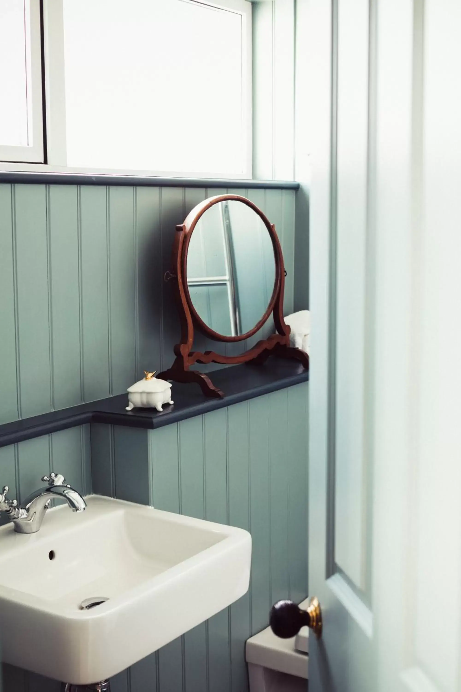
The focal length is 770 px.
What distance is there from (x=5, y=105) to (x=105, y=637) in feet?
4.67

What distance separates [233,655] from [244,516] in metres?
0.42

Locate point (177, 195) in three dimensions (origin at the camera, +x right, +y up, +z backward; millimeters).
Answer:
(-159, 456, -2336)

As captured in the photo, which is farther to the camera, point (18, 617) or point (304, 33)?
point (304, 33)

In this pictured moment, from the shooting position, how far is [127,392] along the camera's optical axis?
6.89ft

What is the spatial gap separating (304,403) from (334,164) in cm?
171

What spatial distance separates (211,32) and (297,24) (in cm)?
32

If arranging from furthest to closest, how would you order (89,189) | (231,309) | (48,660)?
1. (231,309)
2. (89,189)
3. (48,660)

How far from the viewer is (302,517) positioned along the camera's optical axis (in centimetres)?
256

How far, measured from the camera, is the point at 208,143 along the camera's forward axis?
2814mm

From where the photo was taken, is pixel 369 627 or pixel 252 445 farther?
pixel 252 445

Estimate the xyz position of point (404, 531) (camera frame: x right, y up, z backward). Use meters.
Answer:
(0.15, -0.16, -0.69)

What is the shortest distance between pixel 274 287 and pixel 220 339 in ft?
1.09

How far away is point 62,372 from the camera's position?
2.02 meters

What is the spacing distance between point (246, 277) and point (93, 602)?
1.17 meters

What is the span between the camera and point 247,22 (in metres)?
2.86

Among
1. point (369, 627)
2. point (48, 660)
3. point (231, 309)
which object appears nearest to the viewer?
point (369, 627)

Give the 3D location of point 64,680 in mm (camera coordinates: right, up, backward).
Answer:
(-296, -597, -1380)

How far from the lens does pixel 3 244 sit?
1.84m

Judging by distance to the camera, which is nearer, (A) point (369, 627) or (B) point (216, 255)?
(A) point (369, 627)

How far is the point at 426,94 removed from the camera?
1.99 ft

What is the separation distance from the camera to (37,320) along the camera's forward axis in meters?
1.94

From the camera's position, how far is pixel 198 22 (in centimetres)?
273
